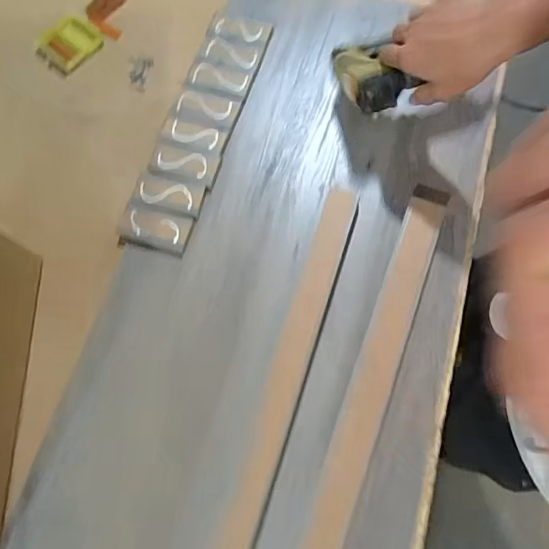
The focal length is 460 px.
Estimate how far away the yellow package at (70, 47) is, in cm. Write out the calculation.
Edge pixels: (46, 62), (93, 24)
True size ≈ 8.0 cm
Apparent size = sqrt((93 - 46)^2 + (62 - 24)^2) = 60 px
Distance from the camera = focal length * true size / apparent size = 460 * 8.0 / 60 = 61.3 cm
